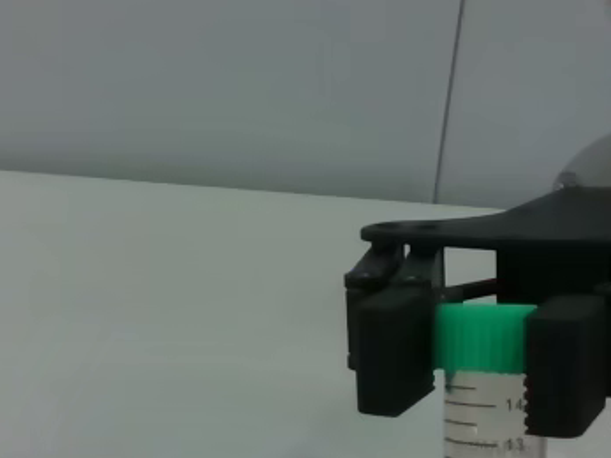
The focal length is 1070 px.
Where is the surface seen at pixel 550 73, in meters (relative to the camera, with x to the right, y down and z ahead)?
(0.166, -0.106, 0.760)

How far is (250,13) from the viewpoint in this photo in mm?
733

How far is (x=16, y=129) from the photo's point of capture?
0.76 metres

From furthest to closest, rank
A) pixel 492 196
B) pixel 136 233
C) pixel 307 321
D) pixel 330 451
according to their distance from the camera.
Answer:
pixel 492 196, pixel 136 233, pixel 307 321, pixel 330 451

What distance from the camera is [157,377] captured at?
531 mm

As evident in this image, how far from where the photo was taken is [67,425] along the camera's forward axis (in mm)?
488

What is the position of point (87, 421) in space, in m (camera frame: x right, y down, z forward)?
(-0.102, 0.090, 0.491)

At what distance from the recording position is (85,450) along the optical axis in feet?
1.55

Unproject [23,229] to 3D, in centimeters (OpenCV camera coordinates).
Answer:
(-17.9, 0.0, 67.3)

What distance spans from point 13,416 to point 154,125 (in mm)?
319

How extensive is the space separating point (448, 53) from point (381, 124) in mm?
65

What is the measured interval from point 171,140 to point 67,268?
0.17 m

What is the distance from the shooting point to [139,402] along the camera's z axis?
510mm

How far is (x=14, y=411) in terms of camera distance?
1.620ft

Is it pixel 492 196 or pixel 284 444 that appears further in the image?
pixel 492 196

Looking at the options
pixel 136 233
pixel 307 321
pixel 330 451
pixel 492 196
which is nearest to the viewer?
pixel 330 451

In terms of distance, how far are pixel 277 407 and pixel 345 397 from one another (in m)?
0.04

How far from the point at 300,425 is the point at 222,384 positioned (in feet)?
0.16

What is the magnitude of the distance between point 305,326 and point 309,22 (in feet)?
0.79

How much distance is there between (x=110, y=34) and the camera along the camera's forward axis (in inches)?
28.94

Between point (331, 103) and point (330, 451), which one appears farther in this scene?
point (331, 103)

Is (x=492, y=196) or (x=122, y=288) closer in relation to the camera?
(x=122, y=288)

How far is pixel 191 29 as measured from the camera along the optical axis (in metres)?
0.74
